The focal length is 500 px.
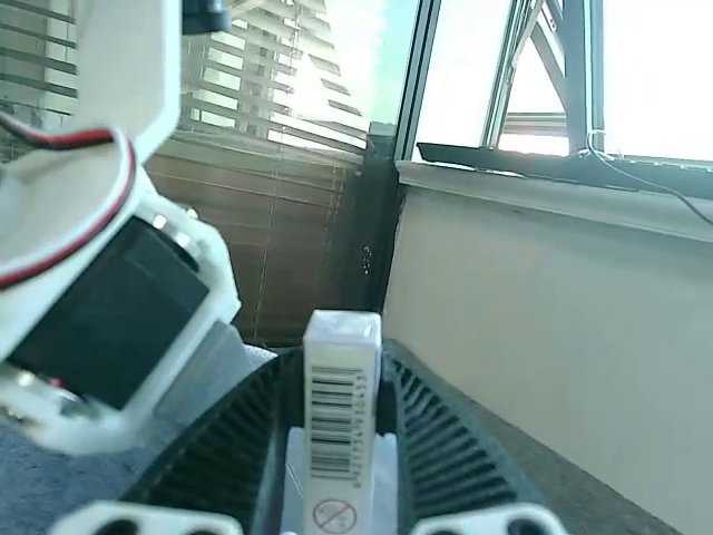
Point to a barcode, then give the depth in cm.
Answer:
(340, 424), 11.6 cm

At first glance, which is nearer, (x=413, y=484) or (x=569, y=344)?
(x=413, y=484)

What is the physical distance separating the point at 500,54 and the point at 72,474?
0.77 meters

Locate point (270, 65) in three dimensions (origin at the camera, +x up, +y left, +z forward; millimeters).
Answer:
(252, 124, 626)

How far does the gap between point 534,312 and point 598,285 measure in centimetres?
7.9

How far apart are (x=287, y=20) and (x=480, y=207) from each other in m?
0.33

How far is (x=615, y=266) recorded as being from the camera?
0.47 m

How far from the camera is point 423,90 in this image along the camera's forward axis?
0.73m

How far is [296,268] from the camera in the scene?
71.5 centimetres

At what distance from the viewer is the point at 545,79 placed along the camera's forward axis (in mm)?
1083

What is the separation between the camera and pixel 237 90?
2.009 ft

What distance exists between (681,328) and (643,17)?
55.4 centimetres

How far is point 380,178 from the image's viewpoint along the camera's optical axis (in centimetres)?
74.6

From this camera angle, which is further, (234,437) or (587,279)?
(587,279)

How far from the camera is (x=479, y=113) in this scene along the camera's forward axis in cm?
80.0

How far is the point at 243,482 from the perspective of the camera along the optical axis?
84 mm

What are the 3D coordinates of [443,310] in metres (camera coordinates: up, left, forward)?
(-0.055, -0.095, 0.647)

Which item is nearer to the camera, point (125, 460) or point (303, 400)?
point (303, 400)
